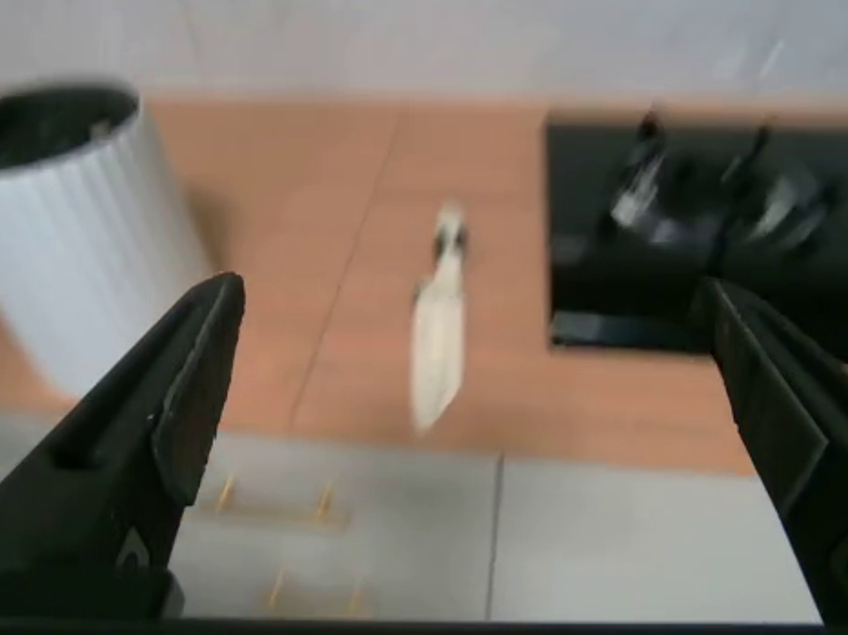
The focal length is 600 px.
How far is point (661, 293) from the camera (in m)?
0.545
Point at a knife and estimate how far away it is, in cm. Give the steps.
Pixel: (439, 321)
Edges: (412, 318), (465, 320)
Size in the image = sqrt((465 - 412)^2 + (320 - 318)^2) = 53 px
Actual size ≈ 4.6 cm
Depth = focal length * actual size / size in the image = 600 * 4.6 / 53 = 52.1 cm
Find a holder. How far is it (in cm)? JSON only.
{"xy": [64, 226], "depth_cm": 37.9}
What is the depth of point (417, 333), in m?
0.513
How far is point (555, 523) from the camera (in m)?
0.404
